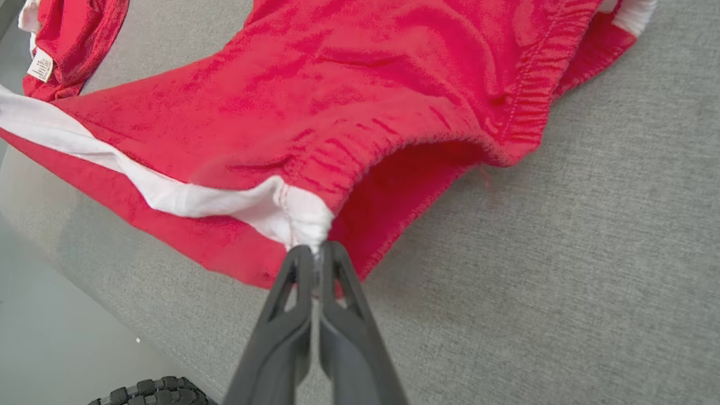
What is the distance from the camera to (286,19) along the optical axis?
0.245 metres

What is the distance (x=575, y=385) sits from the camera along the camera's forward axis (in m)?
0.154

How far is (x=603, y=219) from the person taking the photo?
16.7cm

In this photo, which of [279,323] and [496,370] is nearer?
[279,323]

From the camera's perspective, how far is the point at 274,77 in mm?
233

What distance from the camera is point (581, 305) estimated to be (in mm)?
160

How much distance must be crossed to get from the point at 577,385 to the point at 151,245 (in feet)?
0.800

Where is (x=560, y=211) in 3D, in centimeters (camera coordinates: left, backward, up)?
(-7.8, -17.3, -0.3)

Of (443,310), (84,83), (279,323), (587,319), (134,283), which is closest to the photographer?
(279,323)

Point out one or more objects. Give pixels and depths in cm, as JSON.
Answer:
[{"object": "garment", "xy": [414, 23], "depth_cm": 20.6}]

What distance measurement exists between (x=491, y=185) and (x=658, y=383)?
0.286 feet

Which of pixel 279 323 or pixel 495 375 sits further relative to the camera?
pixel 495 375

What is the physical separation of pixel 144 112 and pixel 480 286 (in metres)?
0.209

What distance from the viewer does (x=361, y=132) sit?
0.412 feet

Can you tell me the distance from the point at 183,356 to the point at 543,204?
0.650 ft

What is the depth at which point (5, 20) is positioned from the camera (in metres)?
1.708

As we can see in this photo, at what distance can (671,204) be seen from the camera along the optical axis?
160mm

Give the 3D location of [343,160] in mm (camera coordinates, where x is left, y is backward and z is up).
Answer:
(5, -119, 12)
